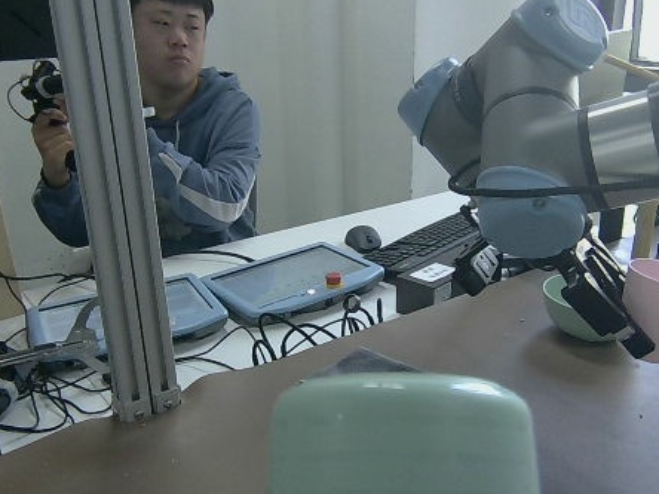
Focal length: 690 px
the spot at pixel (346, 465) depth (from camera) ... 10.3 cm
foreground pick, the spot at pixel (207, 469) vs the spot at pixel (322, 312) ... the spot at pixel (207, 469)
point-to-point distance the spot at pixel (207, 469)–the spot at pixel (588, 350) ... 49.8 cm
